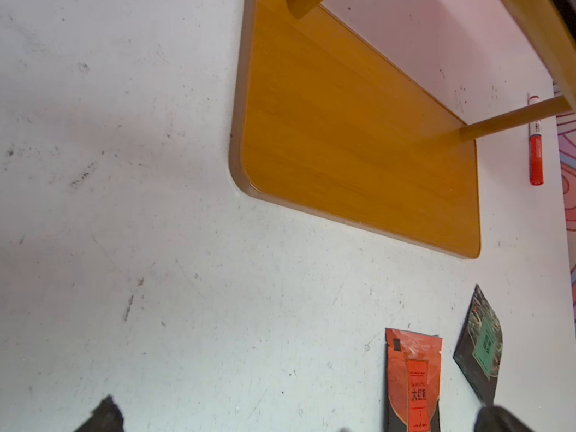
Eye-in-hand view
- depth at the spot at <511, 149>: 19.8 in
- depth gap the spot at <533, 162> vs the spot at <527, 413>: 4.9 in
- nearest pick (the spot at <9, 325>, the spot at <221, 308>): the spot at <9, 325>
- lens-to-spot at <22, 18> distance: 5.8 in
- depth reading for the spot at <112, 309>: 6.1 in
